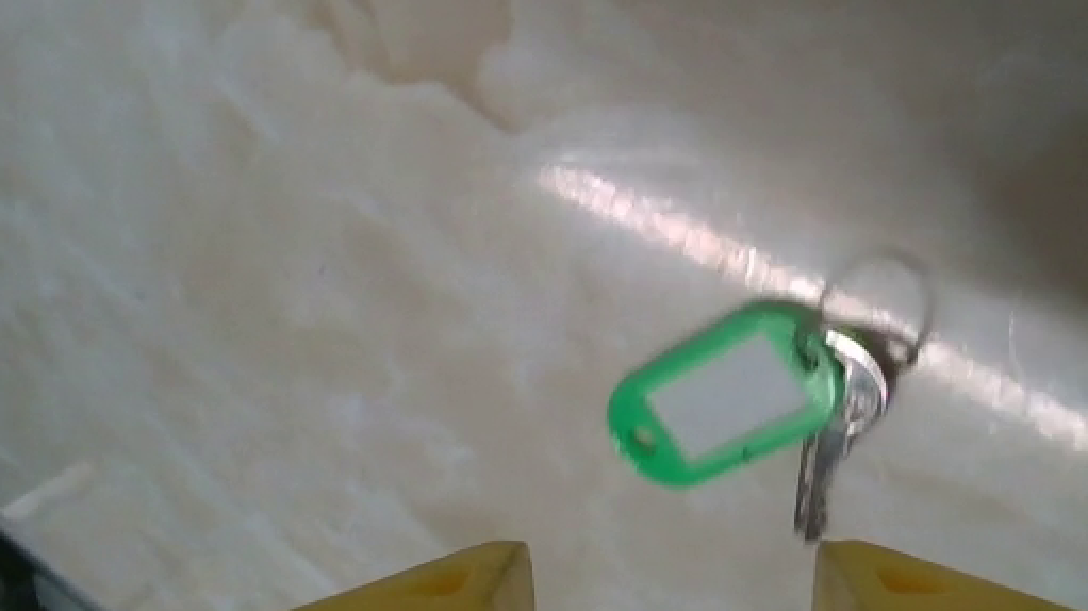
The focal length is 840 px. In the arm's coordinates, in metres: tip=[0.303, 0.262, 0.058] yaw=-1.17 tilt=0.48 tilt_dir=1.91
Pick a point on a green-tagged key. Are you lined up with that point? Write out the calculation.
Green-tagged key: at (722, 394)
Where the gripper would land: (808, 382)
Gap right in the image ≈ -0.013 m
Gap up in the image ≈ -0.006 m
Image right, in the arm's axes = (cos(yaw), sin(yaw)) = (cos(-1.17), sin(-1.17)) = (0.390, -0.921)
Image up, in the arm's axes = (-sin(yaw), cos(yaw)) = (0.921, 0.390)
Move = gap right × image right + gap up × image up = -0.013 × (0.390, -0.921) + (-0.006) × (0.921, 0.390) = (-0.011, 0.010) m
New position = tip + move = (0.303, 0.262) + (-0.011, 0.010) = (0.292, 0.272) m
Length of the move = √((-0.011)² + 0.010²) = 0.015 m
Lined up (within 0.02 m)? 0.015 < 0.02, so yes
